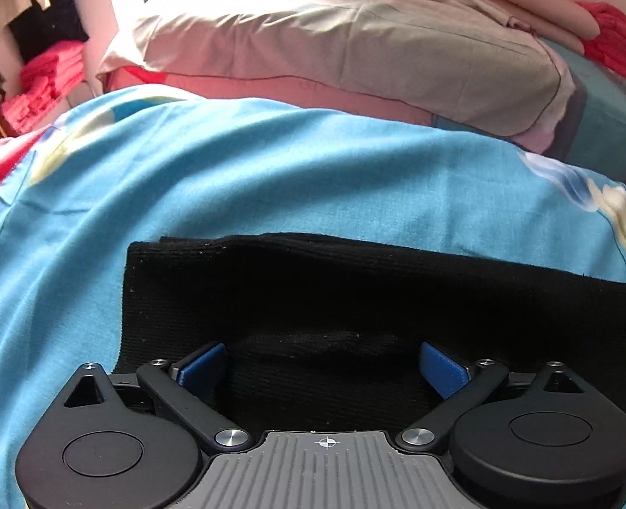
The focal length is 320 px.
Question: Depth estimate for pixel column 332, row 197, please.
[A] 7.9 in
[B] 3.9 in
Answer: [A]

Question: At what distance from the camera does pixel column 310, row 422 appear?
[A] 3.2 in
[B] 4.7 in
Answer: [B]

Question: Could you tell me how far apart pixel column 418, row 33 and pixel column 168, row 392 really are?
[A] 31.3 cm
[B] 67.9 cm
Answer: [B]

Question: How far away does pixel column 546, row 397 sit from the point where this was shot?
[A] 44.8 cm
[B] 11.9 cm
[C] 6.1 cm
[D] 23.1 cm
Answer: [C]

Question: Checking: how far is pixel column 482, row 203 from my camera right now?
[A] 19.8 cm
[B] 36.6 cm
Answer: [A]

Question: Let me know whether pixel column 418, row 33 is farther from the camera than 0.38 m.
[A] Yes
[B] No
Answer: [A]

